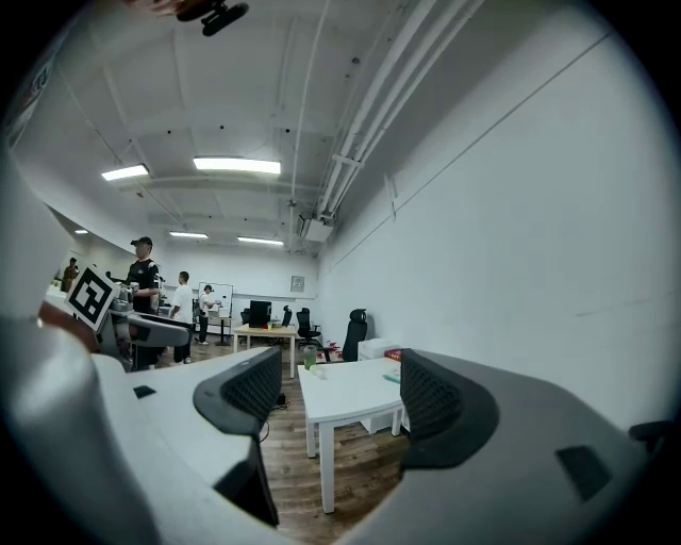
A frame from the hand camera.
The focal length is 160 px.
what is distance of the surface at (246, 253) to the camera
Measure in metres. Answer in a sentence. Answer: Looking through the camera, the surface at (246, 253) is about 5.21 m away.
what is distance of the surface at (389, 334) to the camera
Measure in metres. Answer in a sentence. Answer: Looking through the camera, the surface at (389, 334) is about 1.55 m away.
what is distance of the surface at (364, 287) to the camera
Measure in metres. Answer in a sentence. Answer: Looking through the camera, the surface at (364, 287) is about 2.23 m away.
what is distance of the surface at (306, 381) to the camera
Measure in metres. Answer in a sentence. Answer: Looking through the camera, the surface at (306, 381) is about 0.78 m away.
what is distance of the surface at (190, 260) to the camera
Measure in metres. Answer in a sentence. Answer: Looking through the camera, the surface at (190, 260) is about 4.44 m away.
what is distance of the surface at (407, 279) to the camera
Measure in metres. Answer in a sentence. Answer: Looking through the camera, the surface at (407, 279) is about 1.39 m away.
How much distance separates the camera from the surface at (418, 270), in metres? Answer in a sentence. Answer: The surface at (418, 270) has a depth from the camera of 1.26 m.
